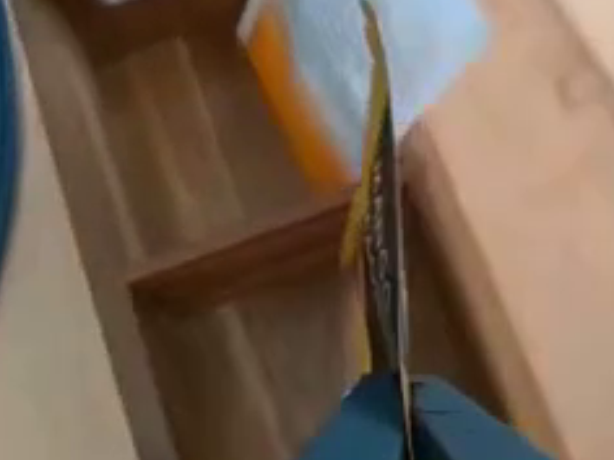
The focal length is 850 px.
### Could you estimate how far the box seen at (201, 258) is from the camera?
Around 20.1 cm.

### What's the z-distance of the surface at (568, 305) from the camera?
Around 21.2 cm.

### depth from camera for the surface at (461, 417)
Around 9.0 cm.

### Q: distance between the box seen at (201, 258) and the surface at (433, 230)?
Around 6.1 cm.

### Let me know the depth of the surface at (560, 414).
Around 20.4 cm.

